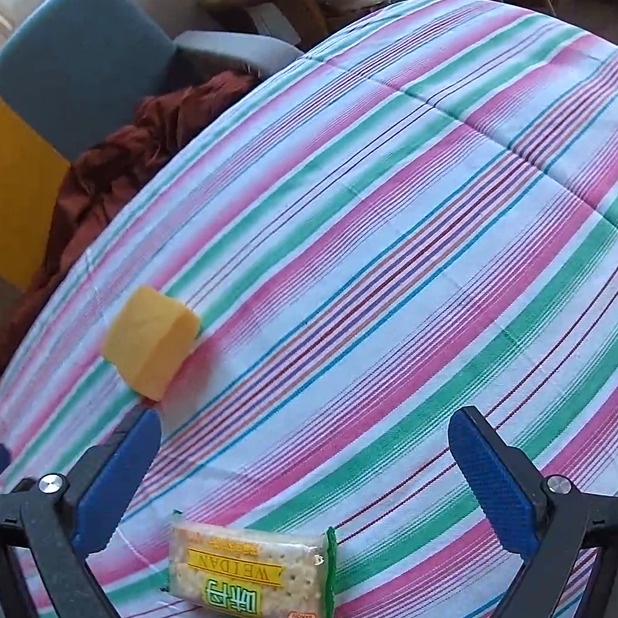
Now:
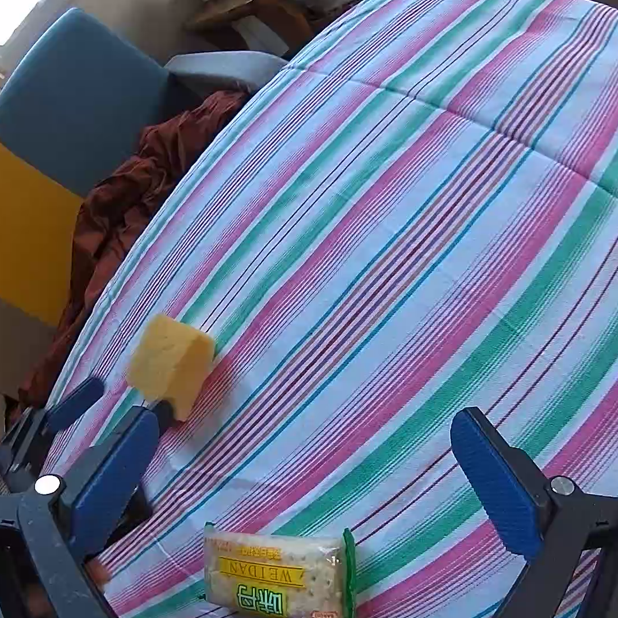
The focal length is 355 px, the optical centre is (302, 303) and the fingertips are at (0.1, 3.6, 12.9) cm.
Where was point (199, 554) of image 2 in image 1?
[162, 544]
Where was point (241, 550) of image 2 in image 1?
[213, 543]
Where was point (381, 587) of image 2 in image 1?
[362, 588]
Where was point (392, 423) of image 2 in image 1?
[385, 423]
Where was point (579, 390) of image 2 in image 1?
[571, 405]
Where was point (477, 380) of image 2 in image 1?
[474, 386]
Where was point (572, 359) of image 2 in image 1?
[567, 376]
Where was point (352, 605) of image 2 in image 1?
[331, 606]
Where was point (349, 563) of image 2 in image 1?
[331, 563]
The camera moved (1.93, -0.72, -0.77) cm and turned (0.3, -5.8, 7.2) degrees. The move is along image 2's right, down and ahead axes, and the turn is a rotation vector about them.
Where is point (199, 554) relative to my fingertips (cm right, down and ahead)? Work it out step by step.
Match in image 1: (162, 544)
Lens distortion: significant, but it mostly cancels in the depth
With the camera's turn undone = (162, 544) rotated by (-0.3, 5.8, -7.2) degrees = (232, 553)
Disparity in x = 232 - 199 = 33 px
Pixels from centre = 232 - 302 = -70 px
Depth = (focal length × move right - pixels from centre × move ahead) / disparity = (355 × 1.93 - (-70) × (-0.77)) / 33 = (685.15 - 53.9) / 33 = 631.25 / 33 = 19.1 cm
Right of the camera ≈ -7.2 cm
Down from the camera ≈ 17.3 cm
From the fingertips = (right, down, depth) - fingertips = (-7.2, 17.3, 19.1) - (0.1, 3.6, 12.9) = (-7.3, 13.7, 6.2) cm
Would the fingertips close on that exact spot? no
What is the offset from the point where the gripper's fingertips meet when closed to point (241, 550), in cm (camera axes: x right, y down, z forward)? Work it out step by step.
Match in image 1: (213, 543)
Lens distortion: significant, but it mostly cancels in the depth
With the camera's turn undone = (213, 543) rotated by (-0.3, 5.8, -7.2) degrees = (280, 549)
Disparity in x = 280 - 241 = 39 px
Pixels from centre = 280 - 302 = -22 px
Depth = (focal length × move right - pixels from centre × move ahead) / disparity = (355 × 1.93 - (-22) × (-0.77)) / 39 = (685.15 - 16.94) / 39 = 668.21 / 39 = 17.1 cm
Right of the camera ≈ -3.7 cm
Down from the camera ≈ 14.7 cm
From the fingertips = (right, down, depth) - fingertips = (-3.7, 14.7, 17.1) - (0.1, 3.6, 12.9) = (-3.8, 11.1, 4.2) cm
Would the fingertips close on that exact spot? no
